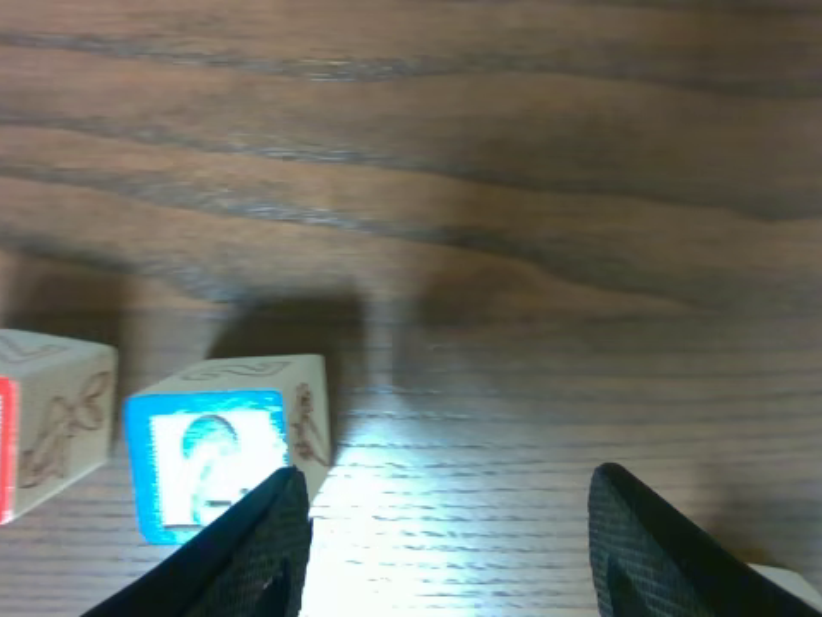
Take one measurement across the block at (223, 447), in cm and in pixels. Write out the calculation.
Real size ≈ 3.9 cm
Edges: (130, 460), (328, 433)
Size in the image = sqrt((328 - 130)^2 + (460 - 433)^2) = 200 px
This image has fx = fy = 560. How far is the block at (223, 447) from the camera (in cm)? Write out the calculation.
Distance = focal length * real size / size in the image = 560 * 3.9 / 200 = 10.9 cm
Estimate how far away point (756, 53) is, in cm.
11.8
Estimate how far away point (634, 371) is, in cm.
12.7
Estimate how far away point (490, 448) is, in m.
0.13
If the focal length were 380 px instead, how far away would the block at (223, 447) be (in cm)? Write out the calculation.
Distance = focal length * real size / size in the image = 380 * 3.9 / 200 = 7.4 cm
